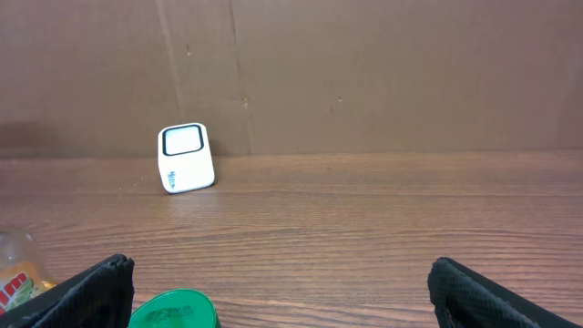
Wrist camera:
<question>If this photo were turned upside down, would the green lid show up to the left or right of the bottle at column 18, row 278?
[A] left
[B] right</question>
<answer>[A] left</answer>
<question>Using only one horizontal arrow key, which one, right or left, walks a crosshair from the bottle at column 18, row 278 onto the green lid?
[A] right
[B] left</question>
<answer>[A] right</answer>
